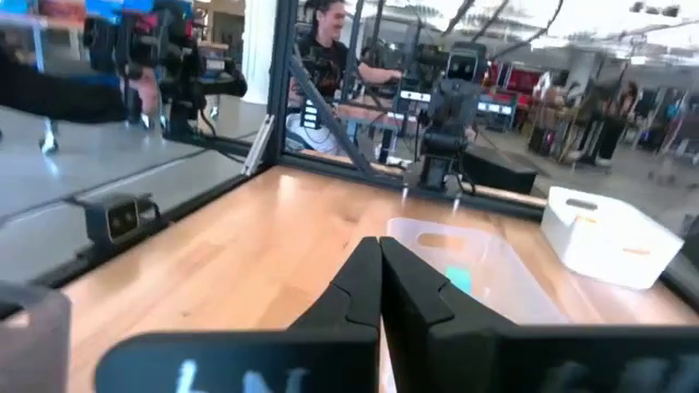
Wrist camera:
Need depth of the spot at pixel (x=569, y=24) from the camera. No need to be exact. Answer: Approx. 4.5 m
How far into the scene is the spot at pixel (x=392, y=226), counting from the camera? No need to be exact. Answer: Approx. 0.4 m
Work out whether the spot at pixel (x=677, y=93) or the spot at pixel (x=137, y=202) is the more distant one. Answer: The spot at pixel (x=677, y=93)
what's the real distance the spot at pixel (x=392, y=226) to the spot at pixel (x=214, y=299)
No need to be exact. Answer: Approx. 0.2 m
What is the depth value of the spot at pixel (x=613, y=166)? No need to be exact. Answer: Approx. 4.7 m
